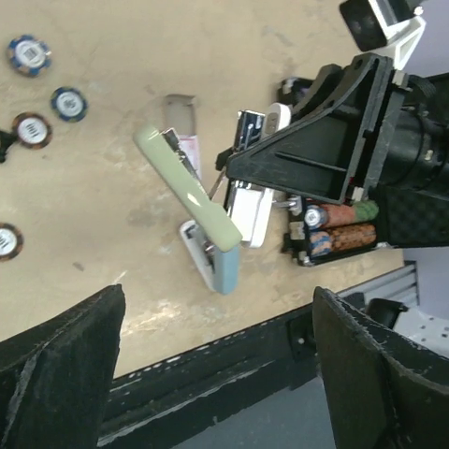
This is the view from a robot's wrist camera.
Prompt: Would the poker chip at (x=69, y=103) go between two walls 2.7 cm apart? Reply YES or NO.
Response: NO

